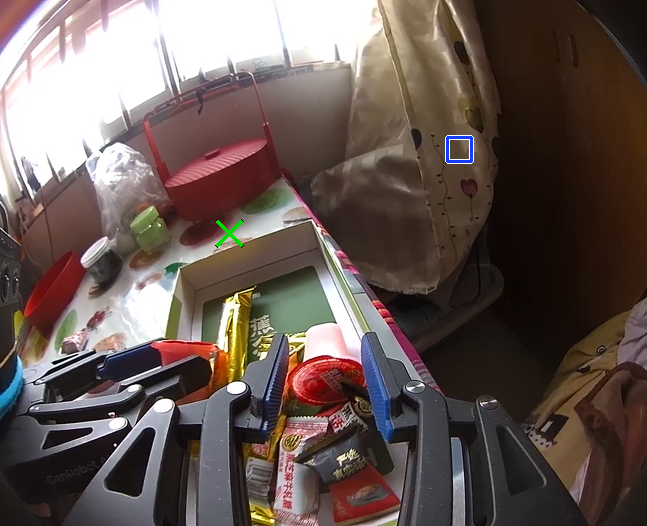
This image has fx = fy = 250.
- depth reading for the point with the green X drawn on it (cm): 32.3
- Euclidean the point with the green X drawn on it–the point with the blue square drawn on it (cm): 44.5
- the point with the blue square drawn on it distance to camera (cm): 39.2
